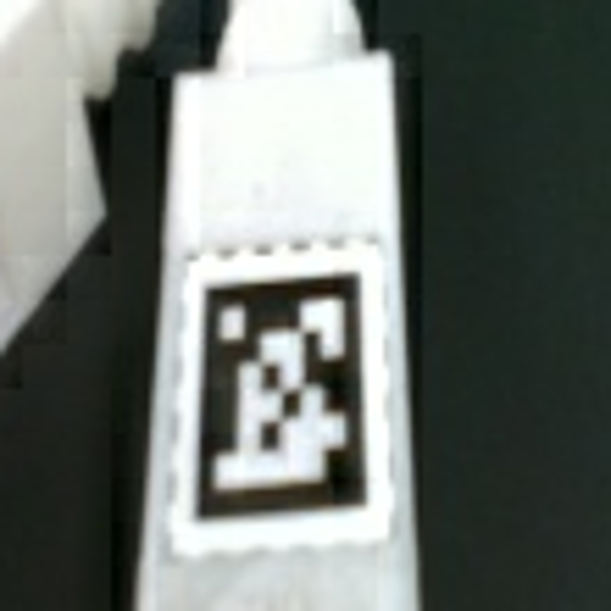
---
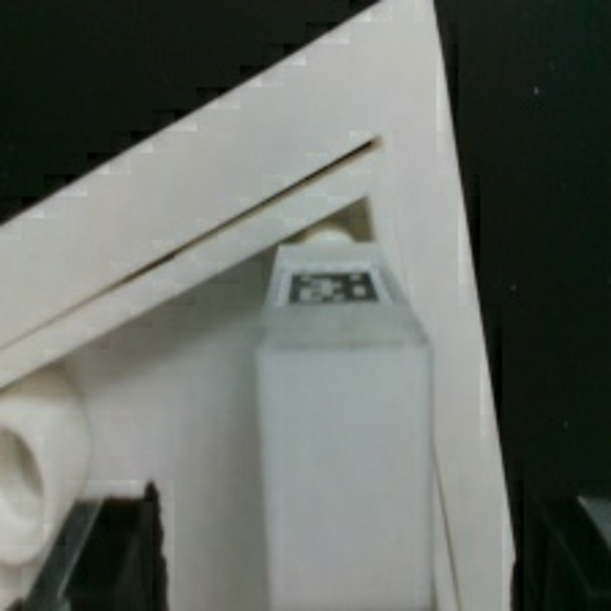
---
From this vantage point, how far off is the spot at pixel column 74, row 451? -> 6.3 inches
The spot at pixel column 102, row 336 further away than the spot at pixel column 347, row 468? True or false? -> True
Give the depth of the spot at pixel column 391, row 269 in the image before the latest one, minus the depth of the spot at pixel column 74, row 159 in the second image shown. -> -2.0 inches
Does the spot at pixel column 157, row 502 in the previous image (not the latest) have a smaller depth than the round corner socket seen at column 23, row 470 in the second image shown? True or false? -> True
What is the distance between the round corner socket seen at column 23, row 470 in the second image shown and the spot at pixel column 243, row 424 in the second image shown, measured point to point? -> 3.4 inches
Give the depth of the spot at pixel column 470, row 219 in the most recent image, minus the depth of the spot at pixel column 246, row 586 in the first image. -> 2.8 inches
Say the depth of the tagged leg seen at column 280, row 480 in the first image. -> 3.8 inches
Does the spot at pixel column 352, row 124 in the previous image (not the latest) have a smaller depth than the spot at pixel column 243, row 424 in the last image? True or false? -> True
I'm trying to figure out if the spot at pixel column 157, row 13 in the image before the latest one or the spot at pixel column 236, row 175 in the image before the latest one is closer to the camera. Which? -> The spot at pixel column 236, row 175 in the image before the latest one
